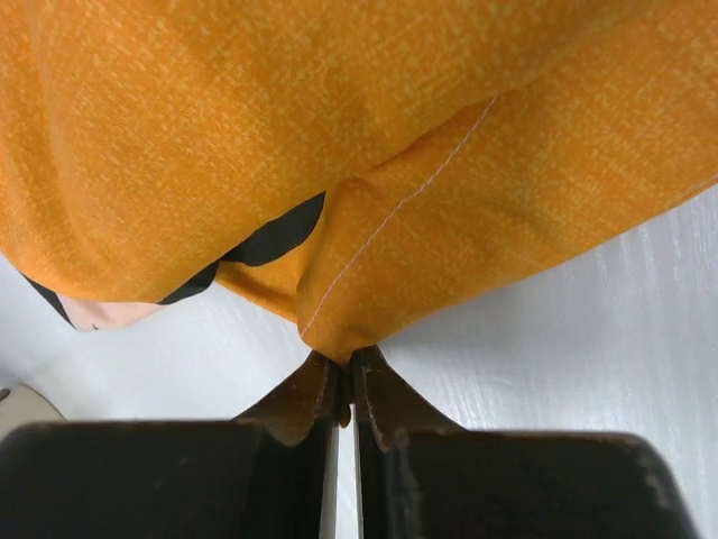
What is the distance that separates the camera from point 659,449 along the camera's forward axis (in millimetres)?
119

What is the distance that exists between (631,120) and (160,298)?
11.5 centimetres

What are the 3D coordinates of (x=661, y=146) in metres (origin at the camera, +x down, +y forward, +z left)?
(-0.024, 0.083, -0.058)

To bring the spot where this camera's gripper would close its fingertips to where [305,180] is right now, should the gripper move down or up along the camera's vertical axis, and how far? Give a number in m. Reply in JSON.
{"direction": "up", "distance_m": 0.039}

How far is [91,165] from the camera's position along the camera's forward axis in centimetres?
9.1

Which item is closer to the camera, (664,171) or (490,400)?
(664,171)

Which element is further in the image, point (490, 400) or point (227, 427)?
point (490, 400)

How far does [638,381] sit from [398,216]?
0.244 ft

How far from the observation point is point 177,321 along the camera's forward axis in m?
0.190

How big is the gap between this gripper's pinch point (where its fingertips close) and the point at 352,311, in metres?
0.031

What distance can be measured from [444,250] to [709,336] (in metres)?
0.062

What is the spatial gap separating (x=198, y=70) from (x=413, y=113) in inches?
1.52

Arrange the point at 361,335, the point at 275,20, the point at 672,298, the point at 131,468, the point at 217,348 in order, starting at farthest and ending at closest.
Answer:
1. the point at 217,348
2. the point at 361,335
3. the point at 672,298
4. the point at 275,20
5. the point at 131,468

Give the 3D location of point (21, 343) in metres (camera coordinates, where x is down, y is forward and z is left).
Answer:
(0.046, 0.287, 0.223)

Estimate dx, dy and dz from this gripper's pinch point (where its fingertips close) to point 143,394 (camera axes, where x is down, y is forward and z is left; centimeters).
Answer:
(4.8, 9.5, 11.7)

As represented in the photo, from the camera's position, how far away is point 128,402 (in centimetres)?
25.9

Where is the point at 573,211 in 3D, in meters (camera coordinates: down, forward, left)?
(-0.013, 0.094, -0.046)

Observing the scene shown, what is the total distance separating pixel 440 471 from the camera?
1.24 inches

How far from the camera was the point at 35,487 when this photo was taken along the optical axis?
0.030 metres

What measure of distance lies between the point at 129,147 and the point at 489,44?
2.73 inches

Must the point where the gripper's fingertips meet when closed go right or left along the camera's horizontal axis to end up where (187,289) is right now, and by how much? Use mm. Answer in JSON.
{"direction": "left", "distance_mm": 46}

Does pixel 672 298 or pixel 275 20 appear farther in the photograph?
pixel 672 298

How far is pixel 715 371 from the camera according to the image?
0.331 ft

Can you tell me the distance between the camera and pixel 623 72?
0.080m

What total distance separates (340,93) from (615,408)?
0.107 m

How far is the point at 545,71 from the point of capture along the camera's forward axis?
0.082 metres

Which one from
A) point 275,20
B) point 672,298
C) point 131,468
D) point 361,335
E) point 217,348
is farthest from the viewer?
point 217,348
